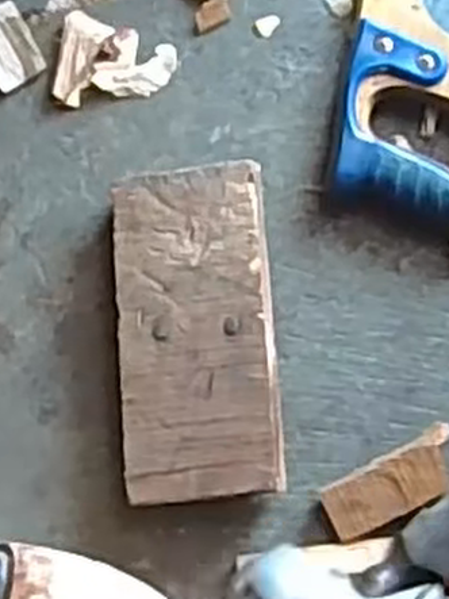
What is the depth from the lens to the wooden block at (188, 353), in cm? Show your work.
Opposite edges: (180, 169), (206, 501)
True size across the line of sight ≈ 17.8 cm
Size in pixels = √((206 − 180)² + (501 − 169)²) = 333 px
Focal length ≈ 1040 px
Depth = focal length × true size / size in pixels = 1040 × 17.8 / 333 = 55.6 cm
